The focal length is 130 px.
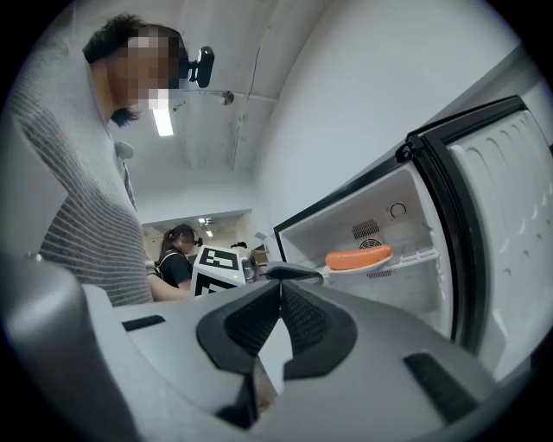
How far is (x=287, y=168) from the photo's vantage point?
5.340 ft

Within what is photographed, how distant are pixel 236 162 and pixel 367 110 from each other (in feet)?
8.49

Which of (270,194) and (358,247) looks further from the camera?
(270,194)

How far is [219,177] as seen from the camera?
2.61m

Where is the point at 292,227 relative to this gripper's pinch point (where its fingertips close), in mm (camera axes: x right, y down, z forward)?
(46, -21, 268)

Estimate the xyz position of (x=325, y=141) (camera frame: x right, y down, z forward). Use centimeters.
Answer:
(40.8, -66.6, 101.6)

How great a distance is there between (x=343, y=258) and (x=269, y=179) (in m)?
2.02

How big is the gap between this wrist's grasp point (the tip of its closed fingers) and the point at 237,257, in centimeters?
9.4

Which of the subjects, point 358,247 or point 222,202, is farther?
point 222,202

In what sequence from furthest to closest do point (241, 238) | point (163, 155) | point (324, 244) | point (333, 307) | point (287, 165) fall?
point (241, 238)
point (163, 155)
point (287, 165)
point (324, 244)
point (333, 307)

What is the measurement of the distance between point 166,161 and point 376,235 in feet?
11.11

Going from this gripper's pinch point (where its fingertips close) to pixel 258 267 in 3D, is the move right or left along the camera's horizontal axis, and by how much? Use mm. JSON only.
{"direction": "left", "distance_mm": 28}

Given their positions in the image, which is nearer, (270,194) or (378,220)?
(378,220)

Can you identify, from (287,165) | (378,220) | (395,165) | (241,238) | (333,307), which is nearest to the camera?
(333,307)

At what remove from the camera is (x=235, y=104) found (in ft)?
5.13

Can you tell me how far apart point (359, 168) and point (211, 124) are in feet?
7.48

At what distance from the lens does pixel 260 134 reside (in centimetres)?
210.8

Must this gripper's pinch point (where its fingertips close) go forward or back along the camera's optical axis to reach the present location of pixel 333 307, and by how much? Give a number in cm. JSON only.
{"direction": "back", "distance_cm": 4.6}

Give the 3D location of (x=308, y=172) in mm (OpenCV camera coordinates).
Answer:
(310, -461, 1291)

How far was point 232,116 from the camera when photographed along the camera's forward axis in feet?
5.70

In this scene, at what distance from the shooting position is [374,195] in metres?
0.24

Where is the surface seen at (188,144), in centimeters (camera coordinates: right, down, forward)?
(-161.2, -128.9, 187.1)

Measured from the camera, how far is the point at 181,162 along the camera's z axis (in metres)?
2.29

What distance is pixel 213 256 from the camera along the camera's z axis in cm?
16.4

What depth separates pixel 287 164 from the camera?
1.61 meters

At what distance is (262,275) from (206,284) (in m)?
0.09

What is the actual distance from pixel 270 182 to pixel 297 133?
95.3cm
